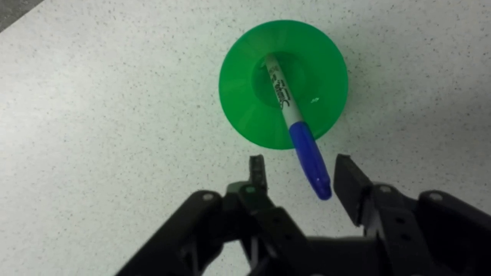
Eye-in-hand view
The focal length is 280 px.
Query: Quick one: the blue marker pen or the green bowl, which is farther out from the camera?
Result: The green bowl.
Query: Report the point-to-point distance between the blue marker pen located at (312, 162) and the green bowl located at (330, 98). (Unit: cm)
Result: 5.3 centimeters.
